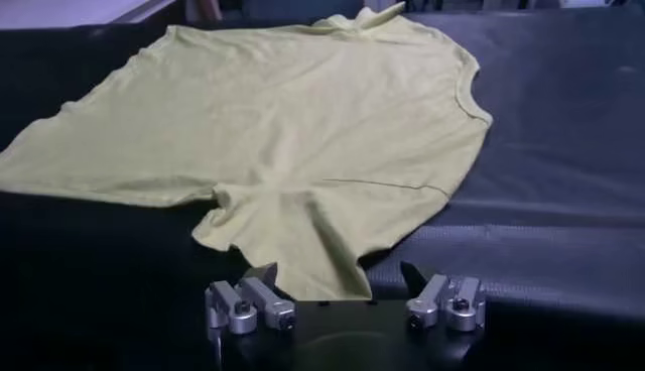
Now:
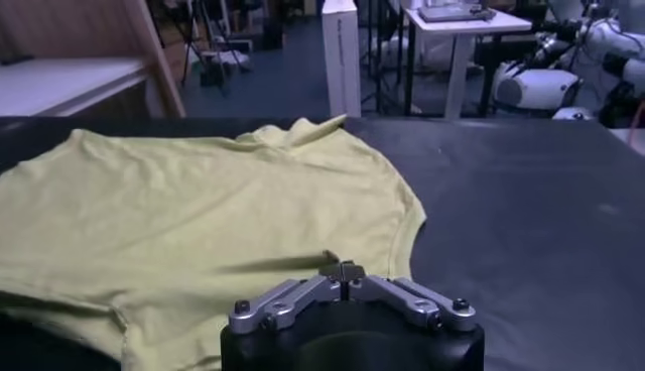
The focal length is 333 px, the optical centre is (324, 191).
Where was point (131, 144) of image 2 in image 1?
[222, 34]
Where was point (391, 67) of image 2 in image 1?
out of view
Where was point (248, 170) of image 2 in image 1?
[329, 47]
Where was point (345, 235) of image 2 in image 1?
[418, 81]
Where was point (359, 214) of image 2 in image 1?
[426, 69]
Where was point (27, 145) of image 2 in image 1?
[131, 40]
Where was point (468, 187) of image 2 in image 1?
[513, 50]
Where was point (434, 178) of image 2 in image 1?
[485, 46]
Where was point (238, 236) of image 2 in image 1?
[336, 85]
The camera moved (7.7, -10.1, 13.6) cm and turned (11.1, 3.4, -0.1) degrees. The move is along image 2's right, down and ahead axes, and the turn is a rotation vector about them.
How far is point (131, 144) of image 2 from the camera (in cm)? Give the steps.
In image 1: (222, 34)
Lens distortion: small
Corrected for the turn = (222, 34) rotated by (-11.1, -3.4, 0.1) degrees = (208, 105)
Shift in x = 208 - 131 = 77 px
Pixels from centre = 208 - 324 = -116 px
Depth = (focal length × move right - pixels from centre × move ahead) / shift = (333 × 7.7 - (-116) × 13.6) / 77 = (2564.1 - (-1577.6)) / 77 = 4141.7 / 77 = 53.8 cm
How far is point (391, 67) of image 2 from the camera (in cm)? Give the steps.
In image 1: out of view, so can't triangulate
Depth by eye ≈ 349.4 cm
